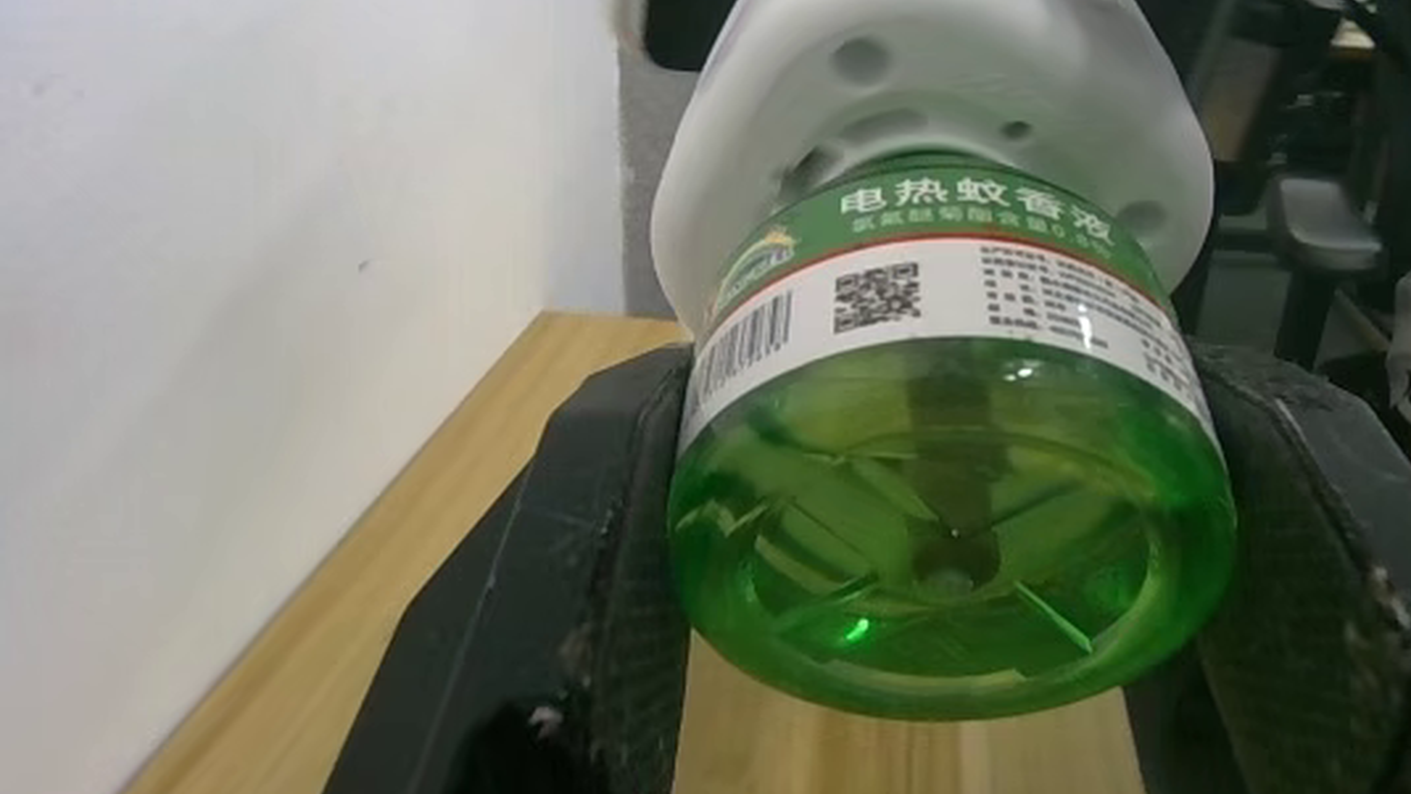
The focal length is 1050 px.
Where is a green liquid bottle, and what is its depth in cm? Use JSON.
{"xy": [953, 502], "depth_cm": 7.3}
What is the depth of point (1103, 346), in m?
0.070
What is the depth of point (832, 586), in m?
0.078
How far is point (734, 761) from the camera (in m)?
0.313
